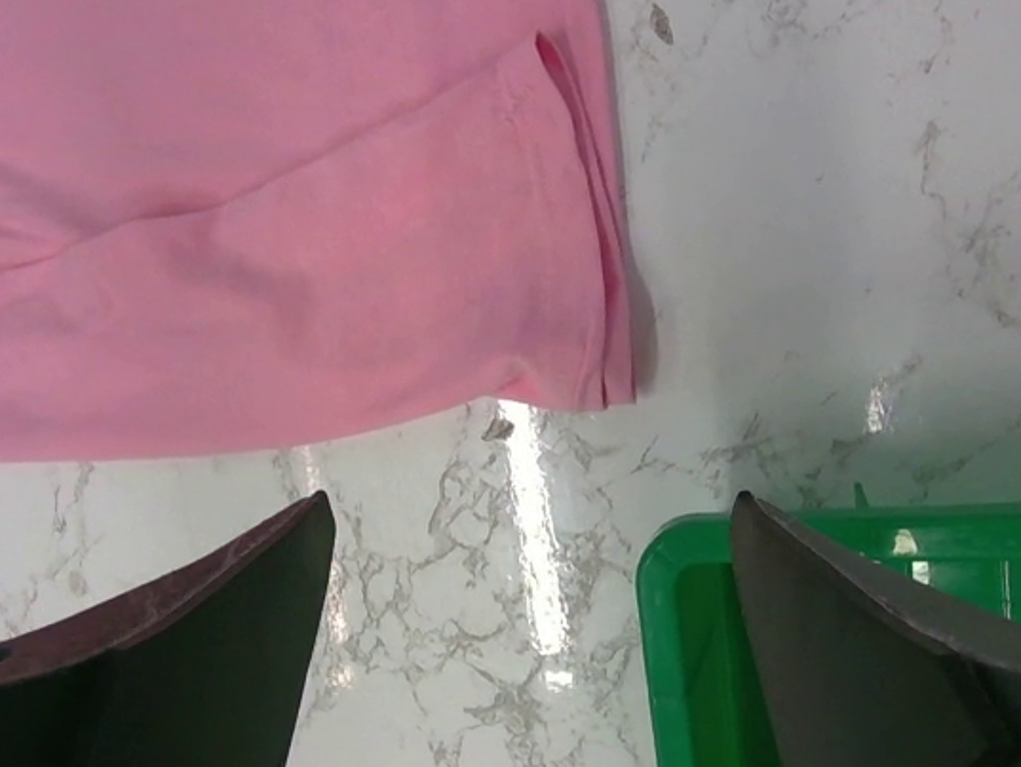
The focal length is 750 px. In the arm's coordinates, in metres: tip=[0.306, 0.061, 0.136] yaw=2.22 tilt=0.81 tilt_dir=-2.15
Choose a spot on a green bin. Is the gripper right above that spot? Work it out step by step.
Green bin: pixel (700, 672)
Spot straight below the gripper: (648, 433)
Error right in the image ≈ 0.025 m
Error up in the image ≈ -0.063 m
Image right, in the arm's axes = (cos(yaw), sin(yaw)) = (cos(2.22), sin(2.22)) = (-0.605, 0.797)
Image up, in the arm's axes = (-sin(yaw), cos(yaw)) = (-0.797, -0.605)
Move = error right × image right + error up × image up = 0.025 × (-0.605, 0.797) + (-0.063) × (-0.797, -0.605) = (0.035, 0.058) m
New position = tip + move = (0.306, 0.061) + (0.035, 0.058) = (0.341, 0.119) m
Distance to move = √(0.035² + 0.058²) = 0.068 m
Lined up (within 0.02 m)? 0.068 ≥ 0.02, so no
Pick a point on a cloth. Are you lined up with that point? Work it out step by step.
Cloth: pixel (261, 200)
Spot straight below the gripper: (648, 433)
Error right in the image ≈ -0.159 m
Error up in the image ≈ 0.090 m
Image right, in the arm's axes = (cos(yaw), sin(yaw)) = (cos(2.22), sin(2.22)) = (-0.605, 0.797)
Image up, in the arm's axes = (-sin(yaw), cos(yaw)) = (-0.797, -0.605)
Move = error right × image right + error up × image up = -0.159 × (-0.605, 0.797) + 0.090 × (-0.797, -0.605) = (0.024, -0.181) m
New position = tip + move = (0.306, 0.061) + (0.024, -0.181) = (0.330, -0.120) m
Distance to move = √(0.024² + (-0.181)²) = 0.183 m
Lined up (within 0.02 m)? 0.183 ≥ 0.02, so no
